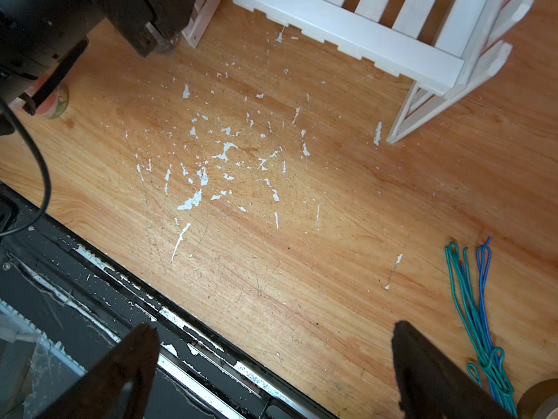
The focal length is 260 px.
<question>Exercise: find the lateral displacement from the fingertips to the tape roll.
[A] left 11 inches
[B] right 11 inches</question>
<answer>B</answer>
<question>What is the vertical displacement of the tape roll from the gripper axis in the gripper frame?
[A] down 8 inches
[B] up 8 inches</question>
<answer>A</answer>
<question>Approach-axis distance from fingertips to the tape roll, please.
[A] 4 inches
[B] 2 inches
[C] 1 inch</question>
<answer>A</answer>
